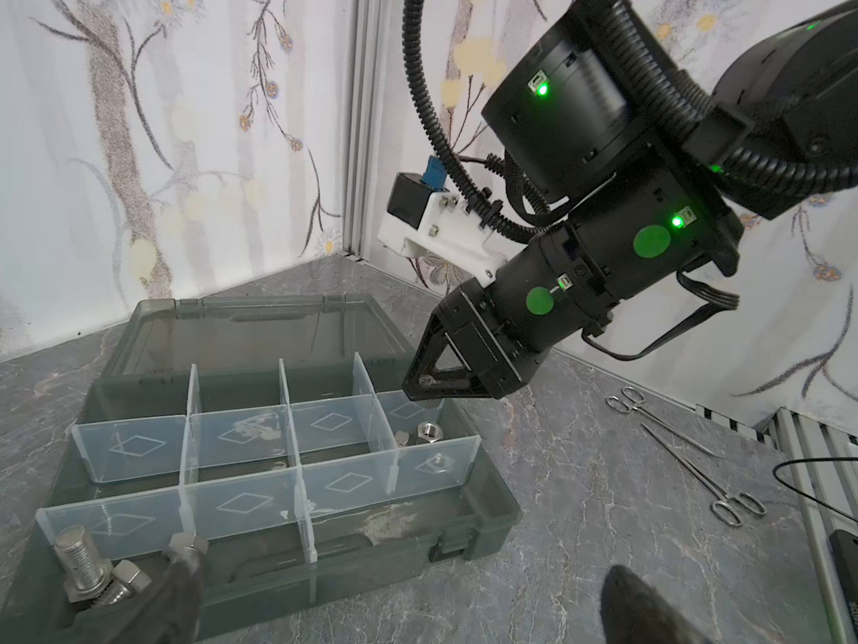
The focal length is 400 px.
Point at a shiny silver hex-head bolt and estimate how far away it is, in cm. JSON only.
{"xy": [89, 570], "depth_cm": 22.4}
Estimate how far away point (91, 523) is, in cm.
23.2
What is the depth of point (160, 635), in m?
0.082
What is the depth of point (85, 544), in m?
0.221
